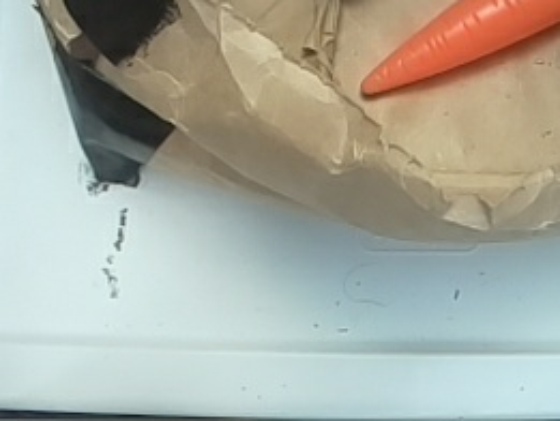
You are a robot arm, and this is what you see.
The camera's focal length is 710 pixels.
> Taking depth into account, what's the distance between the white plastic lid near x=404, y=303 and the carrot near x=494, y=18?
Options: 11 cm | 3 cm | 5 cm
11 cm
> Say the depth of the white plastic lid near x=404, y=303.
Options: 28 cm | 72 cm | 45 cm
28 cm
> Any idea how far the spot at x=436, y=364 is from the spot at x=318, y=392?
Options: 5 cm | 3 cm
5 cm
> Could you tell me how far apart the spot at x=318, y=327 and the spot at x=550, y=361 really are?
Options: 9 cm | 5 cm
9 cm
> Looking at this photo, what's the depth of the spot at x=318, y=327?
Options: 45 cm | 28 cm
28 cm
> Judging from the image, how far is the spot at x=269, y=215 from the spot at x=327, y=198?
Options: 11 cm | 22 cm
11 cm
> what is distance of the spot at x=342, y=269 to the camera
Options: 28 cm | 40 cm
28 cm
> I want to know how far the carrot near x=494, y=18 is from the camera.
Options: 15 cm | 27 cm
27 cm
